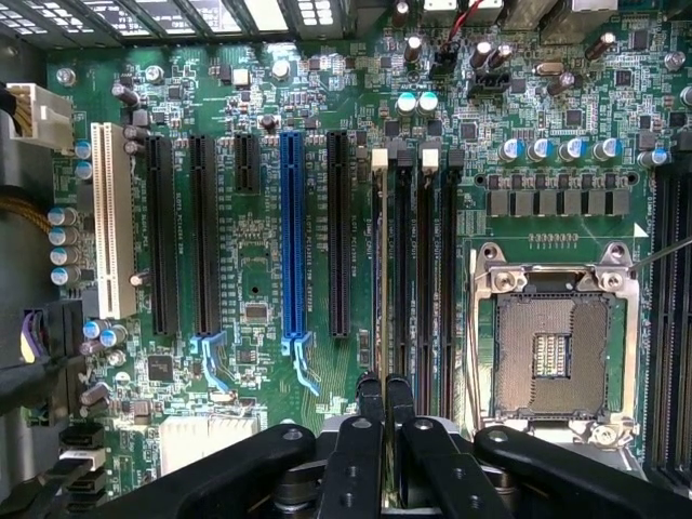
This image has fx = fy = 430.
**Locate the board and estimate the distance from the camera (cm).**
(x=258, y=293), 19.9 cm

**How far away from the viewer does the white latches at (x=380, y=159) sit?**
17.3 cm.

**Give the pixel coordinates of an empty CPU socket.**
(x=555, y=346)

